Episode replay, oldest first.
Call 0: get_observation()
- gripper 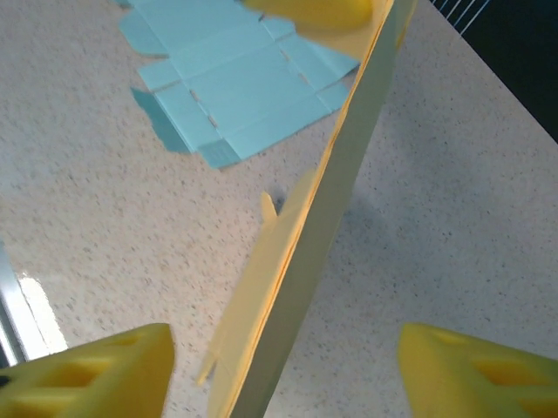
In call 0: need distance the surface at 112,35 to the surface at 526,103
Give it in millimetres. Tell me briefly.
That's roughly 613 millimeters.

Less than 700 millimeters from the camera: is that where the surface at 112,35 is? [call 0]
Yes.

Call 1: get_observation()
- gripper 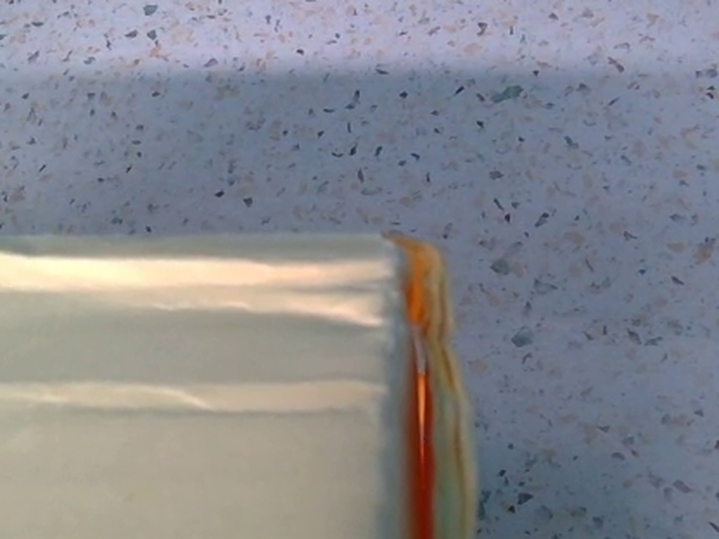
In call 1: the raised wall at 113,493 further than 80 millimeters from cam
Yes.

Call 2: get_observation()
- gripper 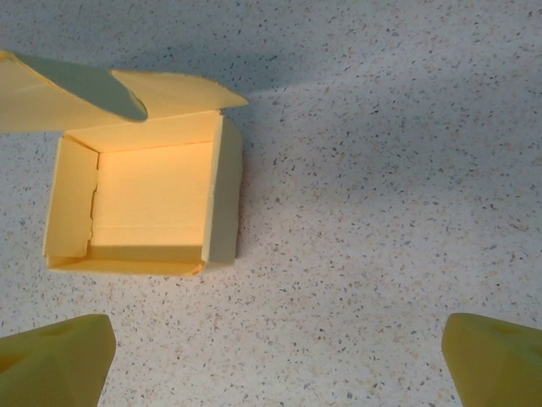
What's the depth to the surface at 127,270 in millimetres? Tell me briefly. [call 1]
Depth: 154 millimeters.

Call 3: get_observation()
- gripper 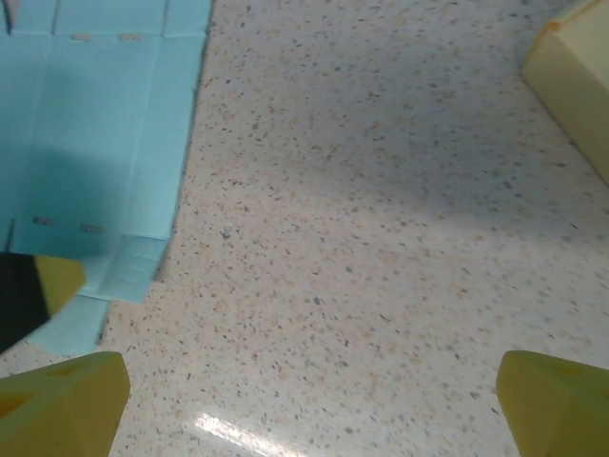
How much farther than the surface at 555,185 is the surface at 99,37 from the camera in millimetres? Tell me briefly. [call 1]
Depth difference is 53 millimeters.

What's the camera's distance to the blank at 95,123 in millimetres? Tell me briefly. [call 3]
Roughly 275 millimeters from the viewpoint.

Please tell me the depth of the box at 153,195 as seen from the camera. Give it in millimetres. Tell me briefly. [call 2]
Around 283 millimeters.

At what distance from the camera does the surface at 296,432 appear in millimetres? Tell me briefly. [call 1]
Roughly 119 millimeters from the viewpoint.

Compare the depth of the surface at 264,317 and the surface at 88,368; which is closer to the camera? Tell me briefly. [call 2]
The closer one is the surface at 88,368.

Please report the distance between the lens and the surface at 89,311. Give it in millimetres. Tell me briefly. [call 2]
Depth: 279 millimeters.

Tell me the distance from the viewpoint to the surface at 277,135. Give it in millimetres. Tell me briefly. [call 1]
The camera is 180 millimeters from the surface at 277,135.

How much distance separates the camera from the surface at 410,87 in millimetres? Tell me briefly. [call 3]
Maybe 220 millimeters.

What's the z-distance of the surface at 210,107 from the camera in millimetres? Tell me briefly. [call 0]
Looks like 438 millimeters.

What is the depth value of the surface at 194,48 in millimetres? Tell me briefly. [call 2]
314 millimeters, roughly.

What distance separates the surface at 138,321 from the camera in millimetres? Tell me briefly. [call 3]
Estimated at 249 millimeters.

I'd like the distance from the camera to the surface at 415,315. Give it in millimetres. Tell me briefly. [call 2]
Looks like 219 millimeters.

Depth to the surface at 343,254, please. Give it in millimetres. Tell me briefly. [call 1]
I'd estimate 151 millimeters.

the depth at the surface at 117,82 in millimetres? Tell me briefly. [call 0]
Its depth is about 430 millimeters.

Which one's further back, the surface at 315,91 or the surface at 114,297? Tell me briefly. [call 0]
The more distant is the surface at 315,91.

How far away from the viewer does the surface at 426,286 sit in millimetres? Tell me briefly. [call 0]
404 millimeters or so.

